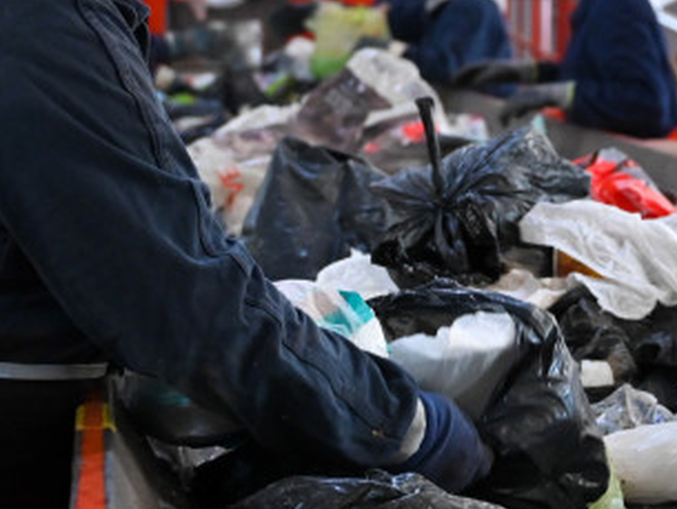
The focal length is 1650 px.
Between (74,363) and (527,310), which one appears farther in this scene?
(527,310)

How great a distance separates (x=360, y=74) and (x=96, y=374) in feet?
10.9

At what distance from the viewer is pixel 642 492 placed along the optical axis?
7.56 ft

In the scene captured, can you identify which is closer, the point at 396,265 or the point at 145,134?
the point at 145,134

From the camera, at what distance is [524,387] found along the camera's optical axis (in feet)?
6.82

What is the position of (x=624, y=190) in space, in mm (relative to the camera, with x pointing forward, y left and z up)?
(3490, -609, 136)

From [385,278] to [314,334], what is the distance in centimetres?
122

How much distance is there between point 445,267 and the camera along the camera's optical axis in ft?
9.70

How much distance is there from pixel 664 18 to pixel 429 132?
1159 cm

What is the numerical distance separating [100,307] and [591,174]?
6.92 ft

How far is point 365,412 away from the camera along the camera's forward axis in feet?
5.78

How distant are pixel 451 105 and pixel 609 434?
452cm

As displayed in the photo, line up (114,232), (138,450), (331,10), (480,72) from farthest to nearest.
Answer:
(331,10) > (480,72) > (138,450) > (114,232)

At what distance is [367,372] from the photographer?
1782mm

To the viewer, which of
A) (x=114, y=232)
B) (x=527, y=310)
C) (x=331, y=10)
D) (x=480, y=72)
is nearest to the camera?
(x=114, y=232)

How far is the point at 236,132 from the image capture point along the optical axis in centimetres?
494

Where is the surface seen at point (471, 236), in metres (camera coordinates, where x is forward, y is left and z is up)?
(2.98, -0.24, 0.03)

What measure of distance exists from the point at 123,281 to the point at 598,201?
6.36ft

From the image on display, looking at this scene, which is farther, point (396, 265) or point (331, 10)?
point (331, 10)

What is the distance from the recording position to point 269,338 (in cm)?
164

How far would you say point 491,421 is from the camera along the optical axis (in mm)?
2063

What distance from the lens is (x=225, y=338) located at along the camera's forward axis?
1.60 meters

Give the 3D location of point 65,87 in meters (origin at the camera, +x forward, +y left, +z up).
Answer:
(1.55, 0.25, 0.15)
